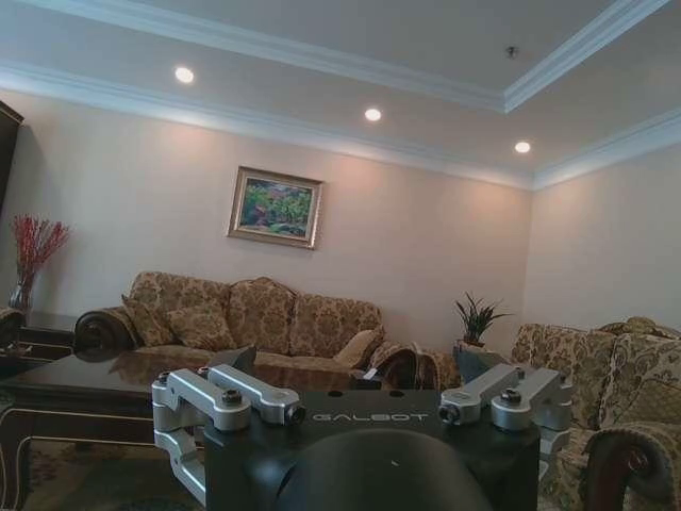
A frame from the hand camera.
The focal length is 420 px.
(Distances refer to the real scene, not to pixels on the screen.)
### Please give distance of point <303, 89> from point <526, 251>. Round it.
Estimated: 267 centimetres.

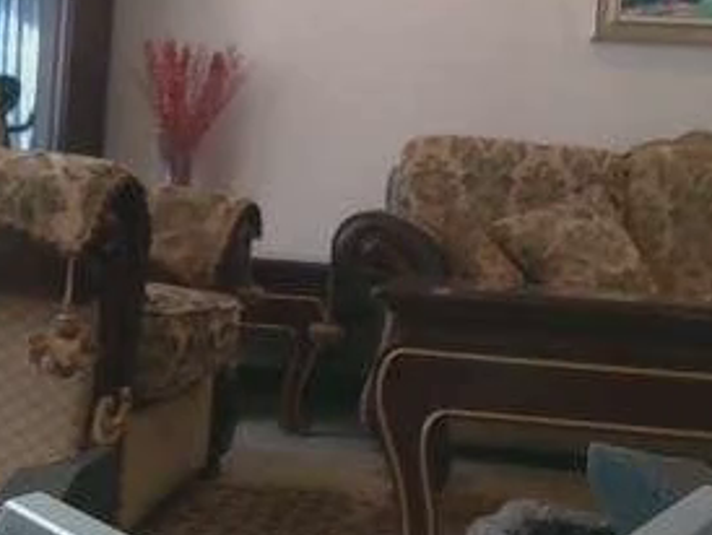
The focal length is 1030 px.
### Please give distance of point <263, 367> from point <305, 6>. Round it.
Estimated: 131 centimetres.

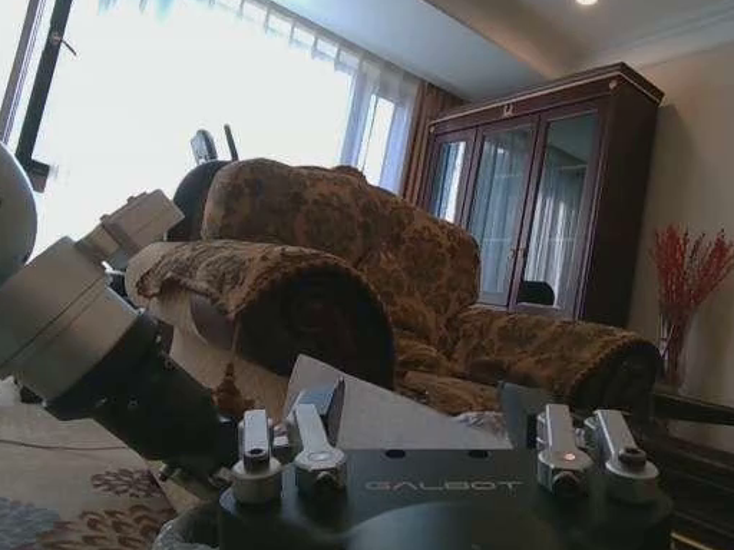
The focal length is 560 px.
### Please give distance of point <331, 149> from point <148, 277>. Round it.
Estimated: 266 centimetres.

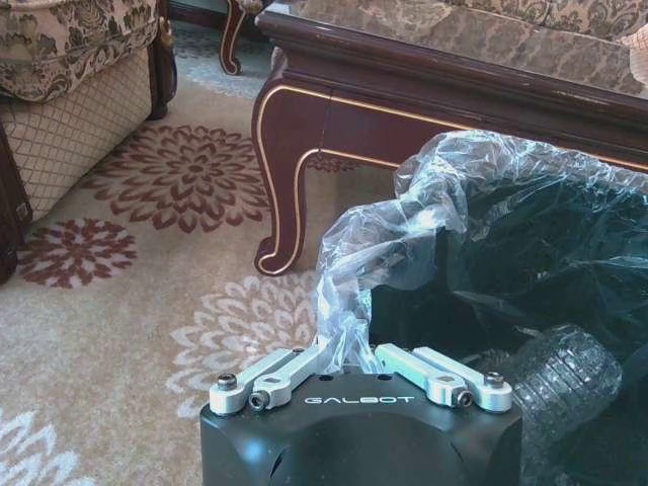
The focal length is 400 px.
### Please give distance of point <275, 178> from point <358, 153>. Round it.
Estimated: 16 centimetres.

